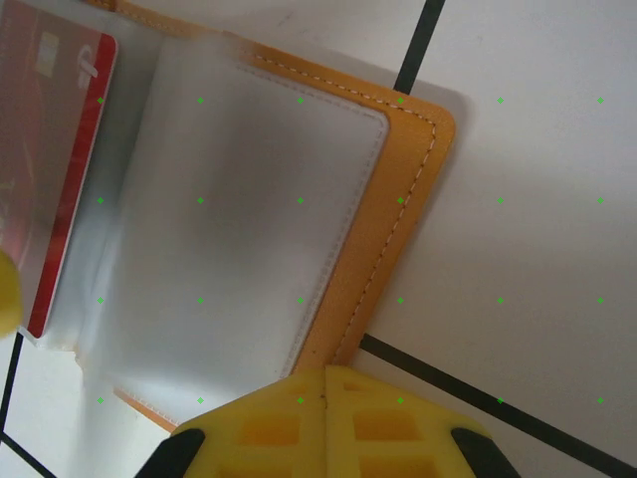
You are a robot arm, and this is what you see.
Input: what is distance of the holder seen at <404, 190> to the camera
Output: 8.5 centimeters
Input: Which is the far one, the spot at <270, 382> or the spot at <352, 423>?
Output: the spot at <270, 382>
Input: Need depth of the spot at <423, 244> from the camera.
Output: 8.6 centimeters
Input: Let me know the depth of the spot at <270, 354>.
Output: 9.8 centimeters
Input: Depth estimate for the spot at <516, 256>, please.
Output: 8.0 centimeters
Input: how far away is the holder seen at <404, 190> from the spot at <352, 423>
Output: 4.8 centimeters
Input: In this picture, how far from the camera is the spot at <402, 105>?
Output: 8.4 centimeters
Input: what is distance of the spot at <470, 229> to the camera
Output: 8.2 centimeters
